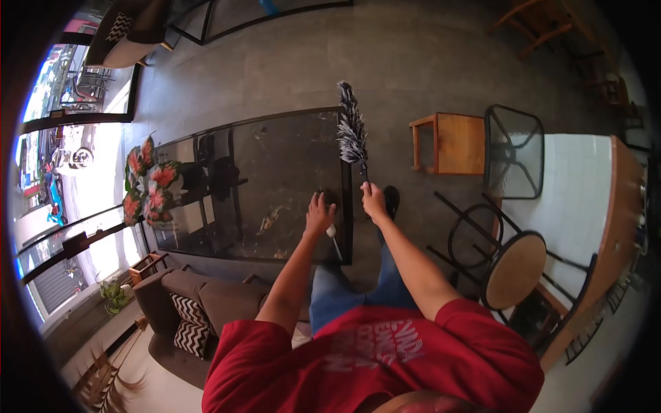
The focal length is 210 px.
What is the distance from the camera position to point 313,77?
3.852 ft

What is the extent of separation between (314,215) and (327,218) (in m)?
0.045

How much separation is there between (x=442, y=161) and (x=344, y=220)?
1.593ft

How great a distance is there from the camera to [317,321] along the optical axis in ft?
1.915

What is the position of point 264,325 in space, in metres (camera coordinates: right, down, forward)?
(-0.128, 0.209, 0.308)

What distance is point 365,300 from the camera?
60.4cm

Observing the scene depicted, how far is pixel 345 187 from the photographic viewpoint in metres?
0.806

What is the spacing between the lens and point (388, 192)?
123.5 centimetres

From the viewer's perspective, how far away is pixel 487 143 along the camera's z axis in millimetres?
728

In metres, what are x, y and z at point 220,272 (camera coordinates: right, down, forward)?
(-0.971, 0.560, 1.492)

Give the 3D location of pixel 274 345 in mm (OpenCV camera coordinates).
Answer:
(-101, 222, 271)

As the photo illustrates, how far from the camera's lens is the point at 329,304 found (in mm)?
630

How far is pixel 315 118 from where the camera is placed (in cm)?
74.6

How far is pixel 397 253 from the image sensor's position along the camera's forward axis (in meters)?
0.505
